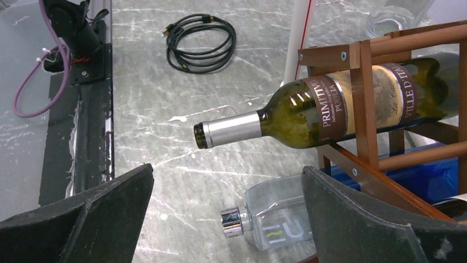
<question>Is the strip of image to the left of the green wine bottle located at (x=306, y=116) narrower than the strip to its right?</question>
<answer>No</answer>
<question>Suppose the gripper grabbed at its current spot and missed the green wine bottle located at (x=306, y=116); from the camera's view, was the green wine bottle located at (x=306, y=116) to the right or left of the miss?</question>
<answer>Right</answer>
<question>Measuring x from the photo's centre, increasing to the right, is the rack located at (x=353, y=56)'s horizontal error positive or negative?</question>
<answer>Positive</answer>
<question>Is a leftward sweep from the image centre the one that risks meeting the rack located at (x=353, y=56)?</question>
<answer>No</answer>
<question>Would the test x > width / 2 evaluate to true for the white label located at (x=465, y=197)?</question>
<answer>Yes</answer>
